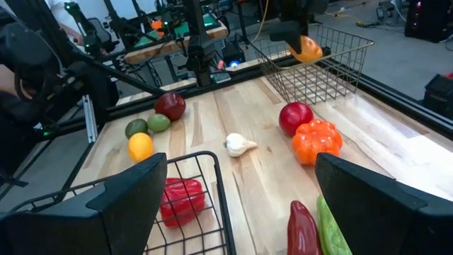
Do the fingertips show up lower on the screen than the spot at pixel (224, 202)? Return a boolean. false
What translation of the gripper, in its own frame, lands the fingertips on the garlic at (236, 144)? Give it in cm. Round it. right by 1 cm, down by 14 cm, forward by 31 cm
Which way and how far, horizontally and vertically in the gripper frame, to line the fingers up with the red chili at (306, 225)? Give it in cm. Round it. right by 9 cm, down by 16 cm
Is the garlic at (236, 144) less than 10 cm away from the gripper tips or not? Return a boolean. false
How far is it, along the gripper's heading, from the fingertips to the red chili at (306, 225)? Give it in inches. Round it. 5 in
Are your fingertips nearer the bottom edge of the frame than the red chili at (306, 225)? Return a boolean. false
